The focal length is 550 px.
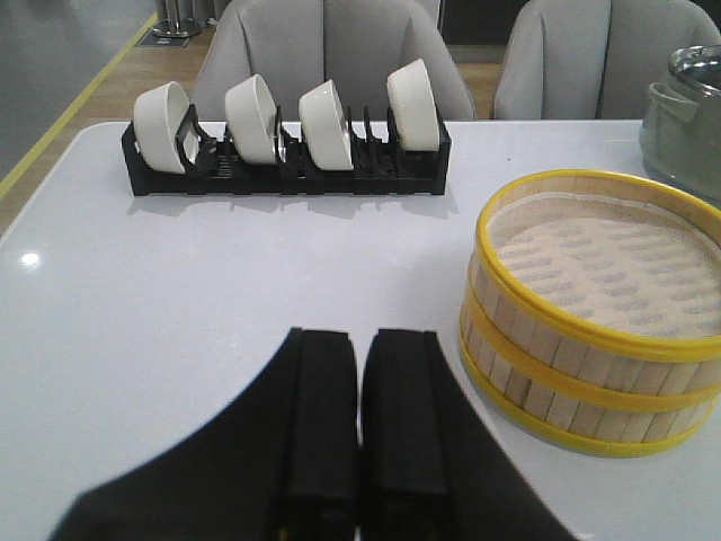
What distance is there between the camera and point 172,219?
672 millimetres

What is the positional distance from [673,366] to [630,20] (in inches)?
35.26

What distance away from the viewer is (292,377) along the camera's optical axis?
0.315 ft

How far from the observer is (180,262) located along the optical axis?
605 millimetres

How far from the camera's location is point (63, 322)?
52.7cm

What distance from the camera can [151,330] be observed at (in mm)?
522

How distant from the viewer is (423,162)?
2.410 feet

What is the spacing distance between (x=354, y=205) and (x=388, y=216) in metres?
0.049

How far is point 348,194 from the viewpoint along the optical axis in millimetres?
728

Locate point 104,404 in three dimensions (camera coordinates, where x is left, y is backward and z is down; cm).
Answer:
(21.0, -45.5, 13.0)

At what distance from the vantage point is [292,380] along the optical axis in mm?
94

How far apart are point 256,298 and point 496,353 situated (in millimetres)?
248

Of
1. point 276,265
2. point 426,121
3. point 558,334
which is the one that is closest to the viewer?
point 558,334

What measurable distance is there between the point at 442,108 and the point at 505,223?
511 mm

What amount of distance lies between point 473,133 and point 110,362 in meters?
0.630

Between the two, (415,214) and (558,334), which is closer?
(558,334)

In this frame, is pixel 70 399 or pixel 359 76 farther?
pixel 359 76

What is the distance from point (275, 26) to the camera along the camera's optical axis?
0.964 m

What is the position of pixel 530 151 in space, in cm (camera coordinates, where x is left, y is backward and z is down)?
(-25.6, -84.2, -14.2)

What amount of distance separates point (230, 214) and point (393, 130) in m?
0.253

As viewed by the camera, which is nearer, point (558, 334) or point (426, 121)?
point (558, 334)

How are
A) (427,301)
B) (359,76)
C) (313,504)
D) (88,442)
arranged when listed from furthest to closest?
(359,76) > (427,301) > (88,442) > (313,504)

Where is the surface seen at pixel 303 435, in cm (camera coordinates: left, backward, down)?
(0.8, -8.2, 2.8)
